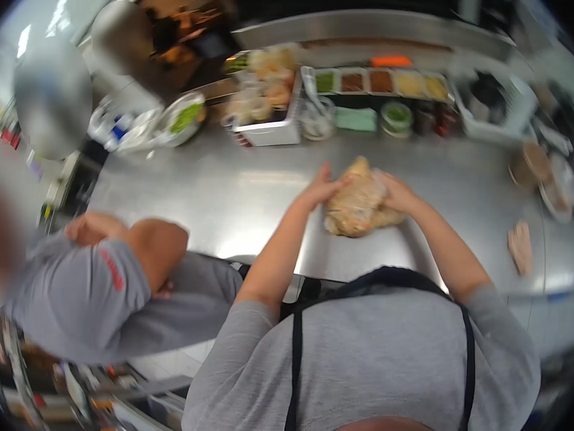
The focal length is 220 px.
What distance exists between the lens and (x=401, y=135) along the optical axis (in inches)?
21.40

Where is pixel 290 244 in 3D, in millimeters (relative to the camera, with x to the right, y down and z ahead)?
(6, 49, 365)

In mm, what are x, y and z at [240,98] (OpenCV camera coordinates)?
(-140, -360, 604)

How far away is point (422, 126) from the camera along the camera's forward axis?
49.4cm

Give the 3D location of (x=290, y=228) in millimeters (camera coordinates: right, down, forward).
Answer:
(6, 22, 367)

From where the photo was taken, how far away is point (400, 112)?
503 mm

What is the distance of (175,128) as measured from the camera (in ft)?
2.92

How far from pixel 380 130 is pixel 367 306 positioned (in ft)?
1.72

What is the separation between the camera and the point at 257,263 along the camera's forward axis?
1.150 ft

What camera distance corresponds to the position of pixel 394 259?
0.46 metres

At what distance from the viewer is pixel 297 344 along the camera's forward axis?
0.19 metres

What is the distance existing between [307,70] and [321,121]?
0.518 ft

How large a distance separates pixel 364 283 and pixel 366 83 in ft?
1.80

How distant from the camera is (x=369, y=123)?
57.8 centimetres

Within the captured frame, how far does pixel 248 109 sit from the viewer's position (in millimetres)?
538
